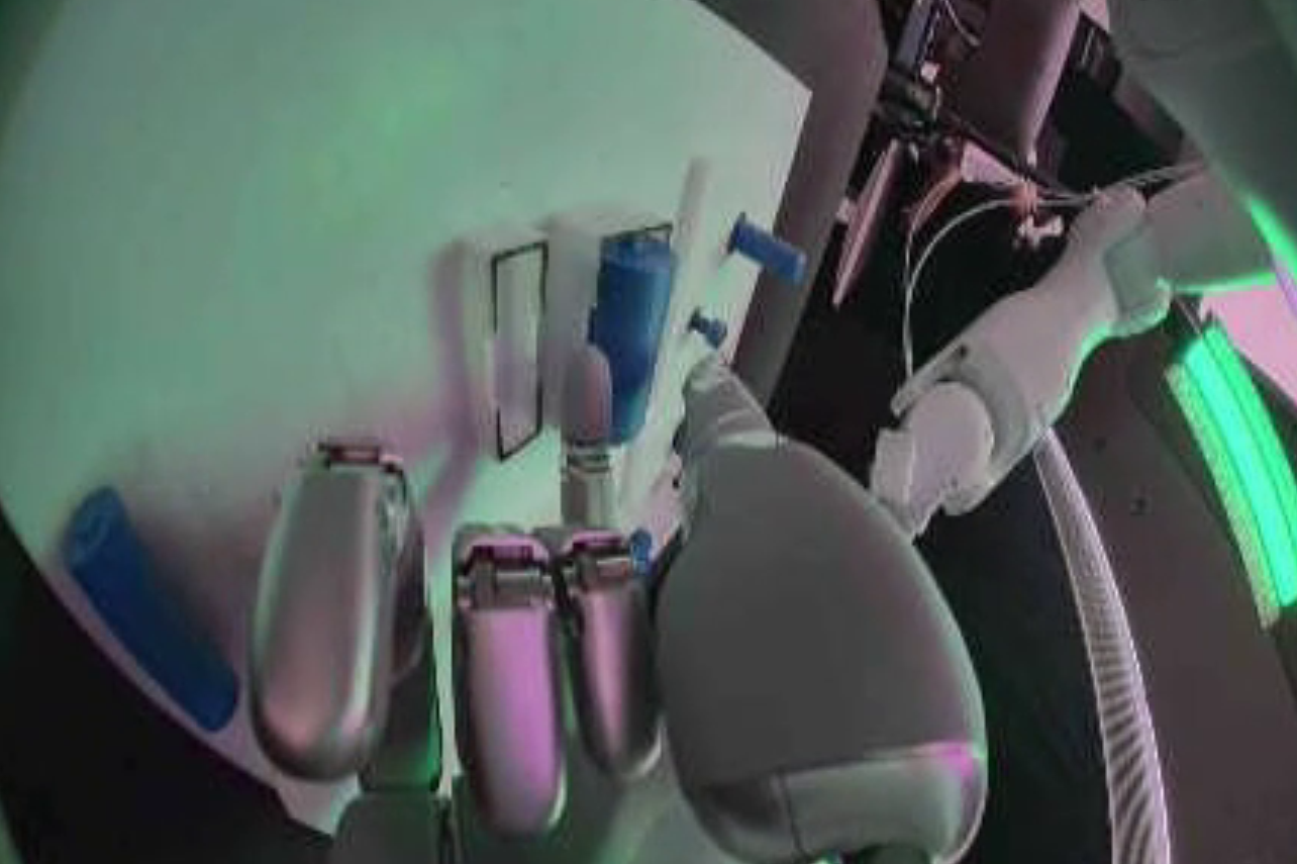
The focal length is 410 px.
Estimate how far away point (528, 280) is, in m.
0.099
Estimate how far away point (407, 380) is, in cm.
9.2
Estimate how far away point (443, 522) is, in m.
0.125
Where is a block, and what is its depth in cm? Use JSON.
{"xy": [631, 322], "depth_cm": 12.2}
